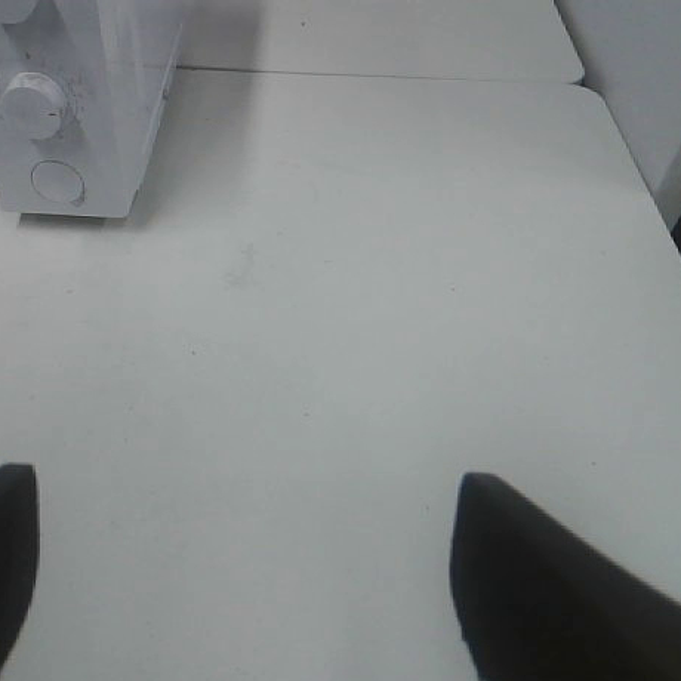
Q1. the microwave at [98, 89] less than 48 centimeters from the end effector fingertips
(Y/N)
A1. Y

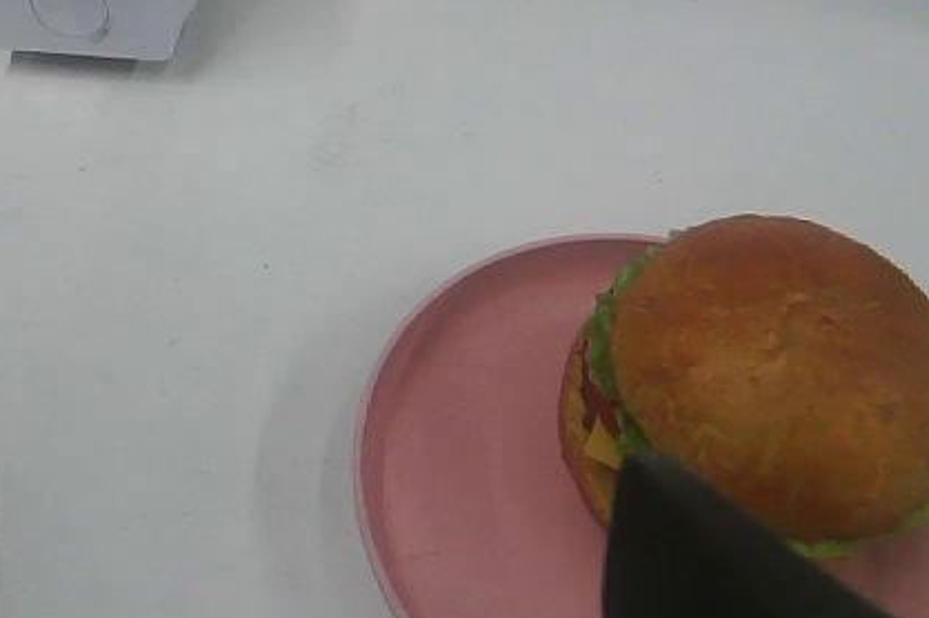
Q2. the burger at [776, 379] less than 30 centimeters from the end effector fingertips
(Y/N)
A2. Y

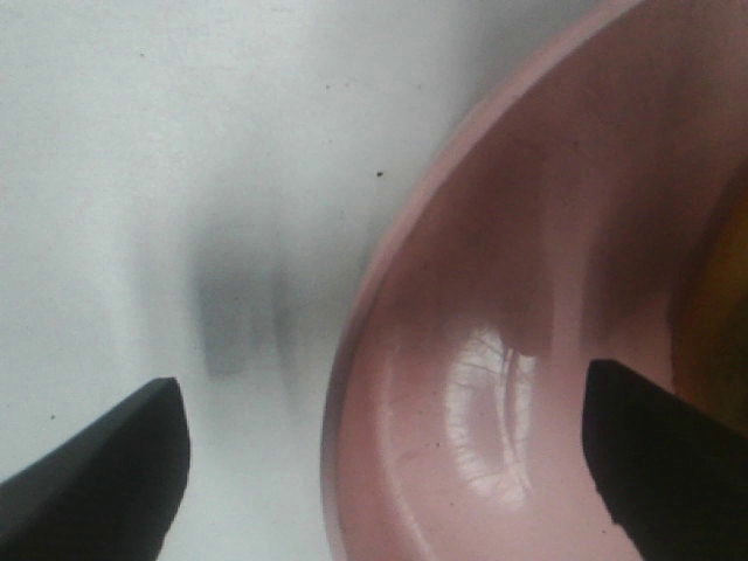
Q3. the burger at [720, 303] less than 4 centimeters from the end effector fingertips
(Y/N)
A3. N

